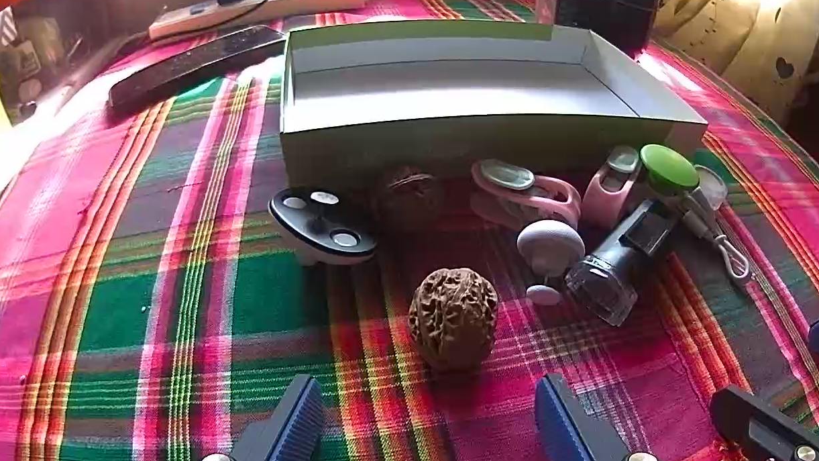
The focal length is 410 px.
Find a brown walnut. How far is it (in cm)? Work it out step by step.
Position in the image: (454, 318)
Edges: (453, 268), (453, 372)
Size in the image = 372 - 268 = 104 px
Actual size ≈ 3.1 cm
Depth = focal length * actual size / size in the image = 410 * 3.1 / 104 = 12.2 cm
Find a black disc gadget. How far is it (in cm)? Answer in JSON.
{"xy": [322, 225], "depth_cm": 14.2}
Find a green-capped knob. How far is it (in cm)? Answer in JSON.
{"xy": [669, 167], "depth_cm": 16.6}
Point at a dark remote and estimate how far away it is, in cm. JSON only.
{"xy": [196, 65], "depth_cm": 25.9}
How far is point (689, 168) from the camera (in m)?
0.169
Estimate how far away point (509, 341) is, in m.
0.139
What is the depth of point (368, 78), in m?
0.254
